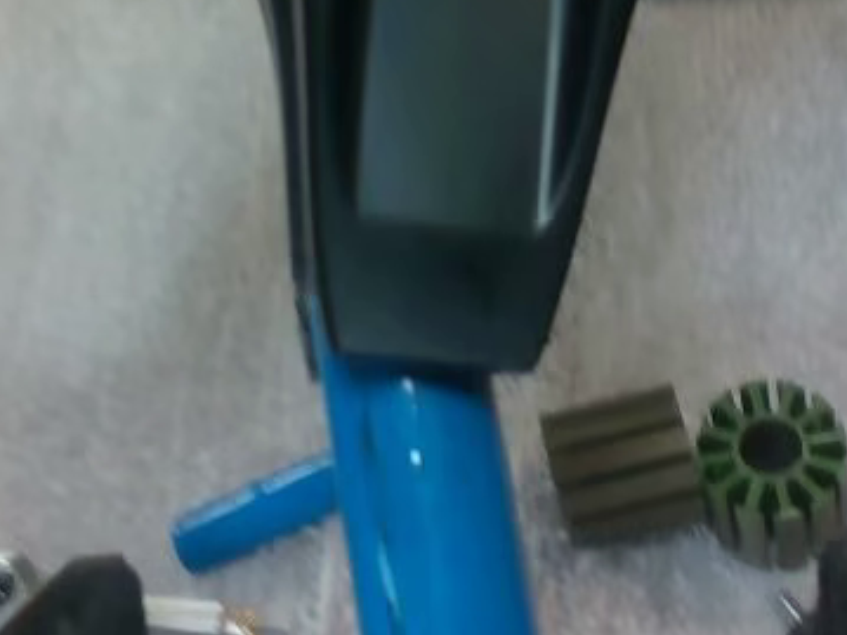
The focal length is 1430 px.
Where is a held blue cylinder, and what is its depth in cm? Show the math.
Pixel: (428, 546)
Endpoints: (353, 568), (518, 541)
Apparent size = √((518 - 353)² + (568 - 541)²) = 167 px
Actual size ≈ 1.7 cm
Distance from the camera = focal length × actual size / apparent size = 1430 × 1.7 / 167 = 14.6 cm
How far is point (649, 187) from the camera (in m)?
0.492
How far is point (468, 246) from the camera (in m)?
0.141
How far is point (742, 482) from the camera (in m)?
0.388
